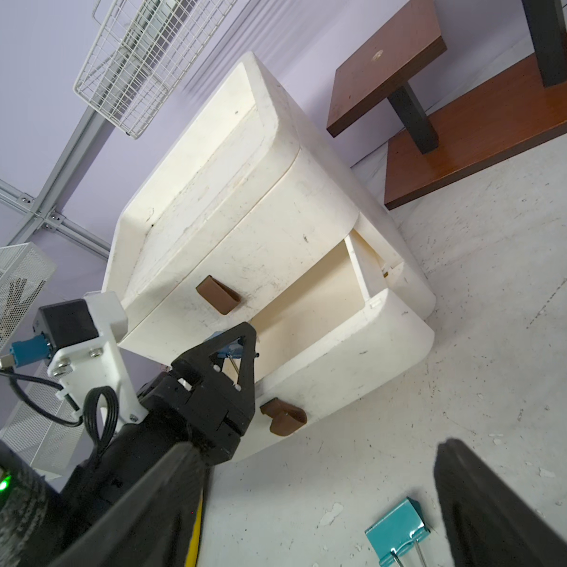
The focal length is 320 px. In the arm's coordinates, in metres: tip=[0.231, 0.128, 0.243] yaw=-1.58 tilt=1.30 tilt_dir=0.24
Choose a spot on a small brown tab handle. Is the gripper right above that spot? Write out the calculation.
Small brown tab handle: at (287, 414)
Where the gripper would land: (538, 538)
Error right in the picture ≈ -0.131 m
Error up in the picture ≈ 0.076 m
Picture right, in the arm's axes = (cos(yaw), sin(yaw)) = (cos(-1.58), sin(-1.58)) = (-0.009, -1.000)
Picture up, in the arm's axes = (-sin(yaw), cos(yaw)) = (1.000, -0.009)
Move = error right × picture right + error up × picture up = -0.131 × (-0.009, -1.000) + 0.076 × (1.000, -0.009) = (0.077, 0.130) m
Goal = tip + move = (0.231, 0.128) + (0.077, 0.130) = (0.308, 0.258) m
Length of the move = √(0.077² + 0.130²) = 0.151 m
Lined up (within 0.02 m)? 0.151 ≥ 0.02, so no
